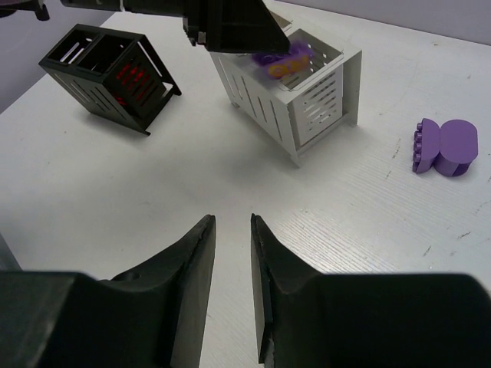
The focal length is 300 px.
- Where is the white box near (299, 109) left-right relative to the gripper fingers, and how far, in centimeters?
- 6.6 cm to the right.
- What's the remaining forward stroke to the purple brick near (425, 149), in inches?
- 7.1 in.
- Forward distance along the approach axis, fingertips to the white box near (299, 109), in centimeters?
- 20.5 cm.
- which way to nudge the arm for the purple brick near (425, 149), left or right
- Right.
